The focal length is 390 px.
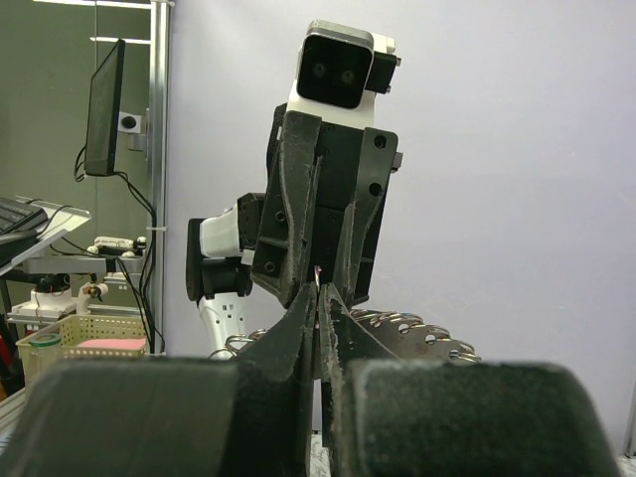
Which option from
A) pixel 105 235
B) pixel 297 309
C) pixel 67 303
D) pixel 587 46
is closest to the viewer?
pixel 297 309

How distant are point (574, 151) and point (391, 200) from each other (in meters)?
0.365

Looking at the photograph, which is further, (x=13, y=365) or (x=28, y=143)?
(x=28, y=143)

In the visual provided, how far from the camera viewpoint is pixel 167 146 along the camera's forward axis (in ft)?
2.501

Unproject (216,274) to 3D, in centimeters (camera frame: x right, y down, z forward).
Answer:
(-15.2, 4.6, 56.3)

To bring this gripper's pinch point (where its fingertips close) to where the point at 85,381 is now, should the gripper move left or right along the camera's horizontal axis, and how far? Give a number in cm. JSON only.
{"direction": "left", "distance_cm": 2.0}

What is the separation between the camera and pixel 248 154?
0.760 metres

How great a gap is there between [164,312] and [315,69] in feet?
2.297

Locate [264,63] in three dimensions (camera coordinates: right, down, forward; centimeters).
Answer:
(-10.8, -34.3, 73.8)

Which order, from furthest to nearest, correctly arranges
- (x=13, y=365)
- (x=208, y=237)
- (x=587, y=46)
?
(x=13, y=365) > (x=587, y=46) > (x=208, y=237)

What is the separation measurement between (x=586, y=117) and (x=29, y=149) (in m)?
3.097

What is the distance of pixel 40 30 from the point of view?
248.5 cm

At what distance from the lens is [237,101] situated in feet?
2.454

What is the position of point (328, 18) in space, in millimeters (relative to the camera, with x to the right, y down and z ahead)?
(13, -422, 726)

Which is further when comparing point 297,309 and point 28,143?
point 28,143

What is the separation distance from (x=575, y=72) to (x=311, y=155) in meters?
0.754

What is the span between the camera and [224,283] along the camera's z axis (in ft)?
1.855

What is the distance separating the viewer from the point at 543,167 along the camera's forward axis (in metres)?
0.747

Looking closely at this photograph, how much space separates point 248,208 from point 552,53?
2.257ft

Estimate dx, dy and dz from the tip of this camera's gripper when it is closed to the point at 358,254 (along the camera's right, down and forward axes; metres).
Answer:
(0.019, -0.013, 0.044)

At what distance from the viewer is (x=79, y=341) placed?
3.543ft

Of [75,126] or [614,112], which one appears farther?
[75,126]

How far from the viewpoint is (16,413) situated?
0.744 metres

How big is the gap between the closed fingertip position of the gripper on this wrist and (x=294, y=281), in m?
0.036

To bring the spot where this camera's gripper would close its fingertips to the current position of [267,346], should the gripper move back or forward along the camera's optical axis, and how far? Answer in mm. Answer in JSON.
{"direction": "back", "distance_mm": 63}

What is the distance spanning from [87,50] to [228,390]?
10.401 feet

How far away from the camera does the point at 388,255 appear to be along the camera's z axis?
0.779m
